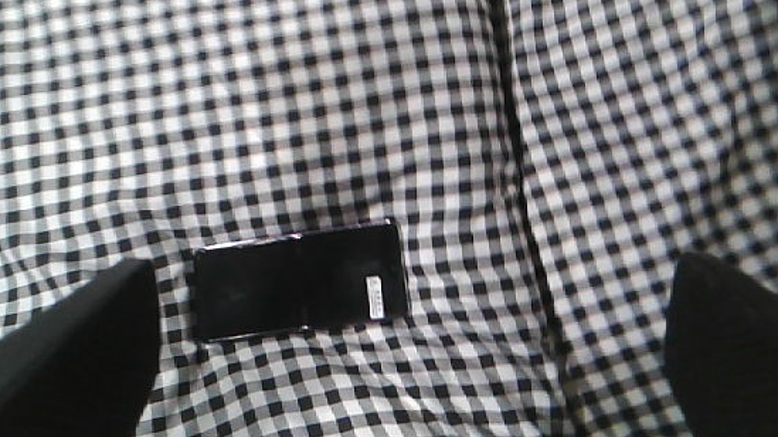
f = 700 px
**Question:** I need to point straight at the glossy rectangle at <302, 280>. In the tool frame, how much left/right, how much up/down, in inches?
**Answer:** Left 3.5 inches, down 9.2 inches

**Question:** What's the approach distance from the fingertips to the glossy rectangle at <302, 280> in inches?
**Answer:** Roughly 14.6 inches

